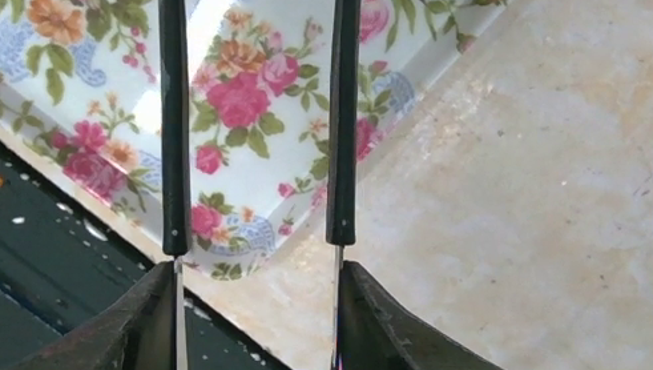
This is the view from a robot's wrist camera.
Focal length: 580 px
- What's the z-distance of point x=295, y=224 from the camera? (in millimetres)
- 250 mm
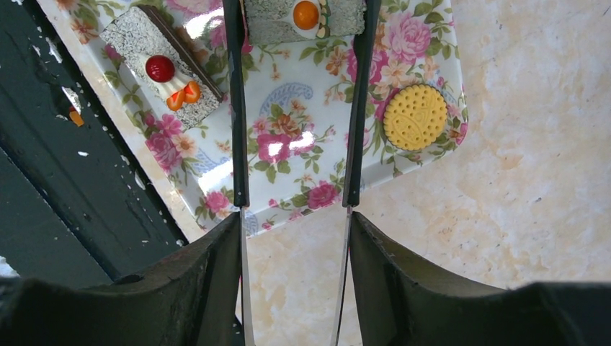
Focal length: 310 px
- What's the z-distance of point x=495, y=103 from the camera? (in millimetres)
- 244 mm
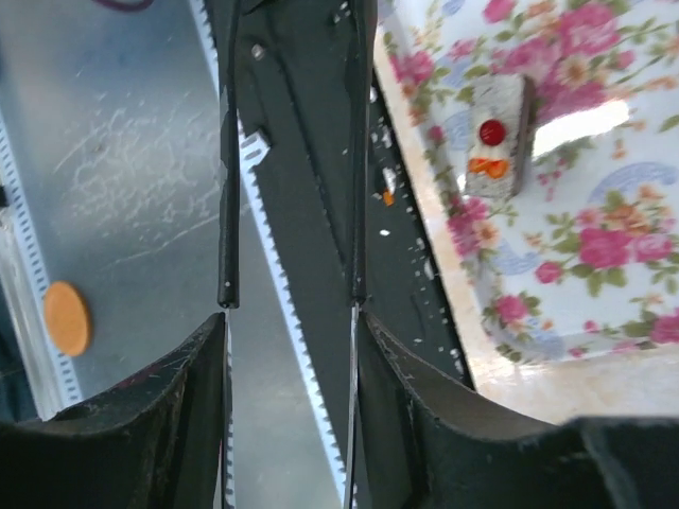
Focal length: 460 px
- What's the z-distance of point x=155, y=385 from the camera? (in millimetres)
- 84 mm
